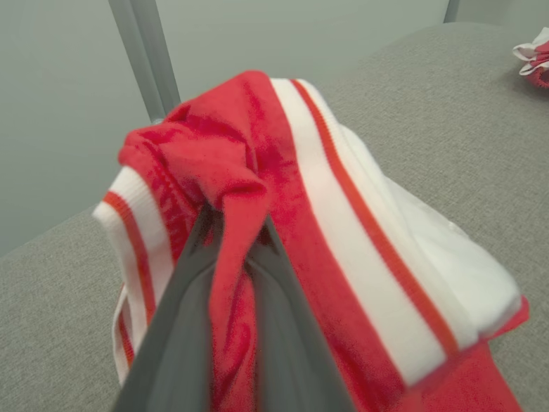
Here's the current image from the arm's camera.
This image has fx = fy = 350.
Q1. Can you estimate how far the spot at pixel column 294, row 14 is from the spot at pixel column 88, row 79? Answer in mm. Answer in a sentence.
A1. The segment joining the spot at pixel column 88, row 79 and the spot at pixel column 294, row 14 has a length of 413 mm.

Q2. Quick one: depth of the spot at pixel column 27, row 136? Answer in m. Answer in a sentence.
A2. The spot at pixel column 27, row 136 lies at roughly 0.43 m from the camera.

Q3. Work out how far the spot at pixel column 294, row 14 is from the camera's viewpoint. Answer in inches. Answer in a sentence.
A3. In camera coordinates, the spot at pixel column 294, row 14 has a depth of 26 in.

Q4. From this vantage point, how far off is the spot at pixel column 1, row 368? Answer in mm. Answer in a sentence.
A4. In camera coordinates, the spot at pixel column 1, row 368 has a depth of 180 mm.

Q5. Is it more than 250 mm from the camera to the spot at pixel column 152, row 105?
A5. Yes

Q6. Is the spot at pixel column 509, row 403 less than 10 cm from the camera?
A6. No

